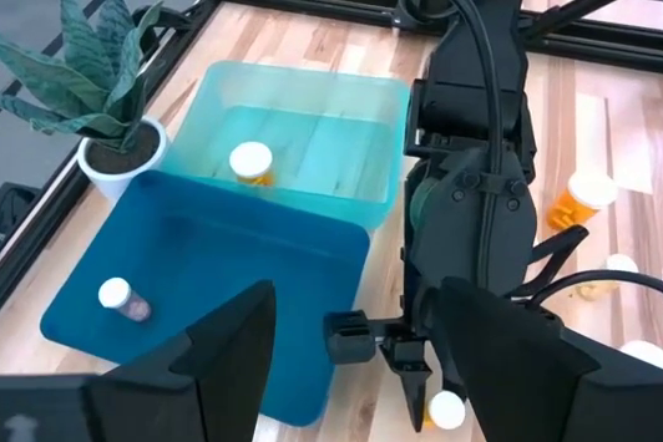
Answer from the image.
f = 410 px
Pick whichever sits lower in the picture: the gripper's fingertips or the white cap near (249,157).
the gripper's fingertips

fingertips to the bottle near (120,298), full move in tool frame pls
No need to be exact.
8 inches left; 5 inches down; 9 inches forward

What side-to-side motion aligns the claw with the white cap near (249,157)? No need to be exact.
3 inches left

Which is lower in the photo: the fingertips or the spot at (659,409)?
the spot at (659,409)

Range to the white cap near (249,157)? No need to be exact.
approximately 17 inches

